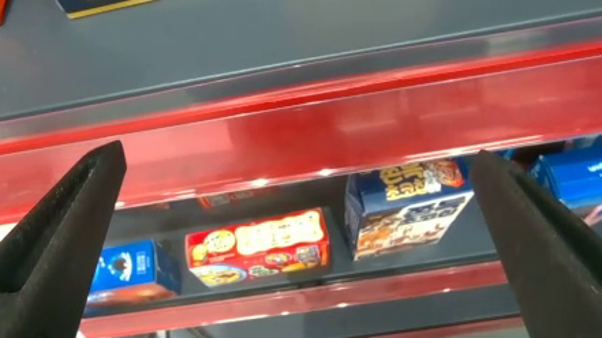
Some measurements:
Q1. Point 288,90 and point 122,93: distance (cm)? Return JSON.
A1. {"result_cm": 6.0}

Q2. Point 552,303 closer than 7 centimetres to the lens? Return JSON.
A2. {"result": false}

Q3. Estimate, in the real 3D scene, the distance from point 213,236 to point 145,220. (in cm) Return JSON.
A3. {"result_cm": 13.0}

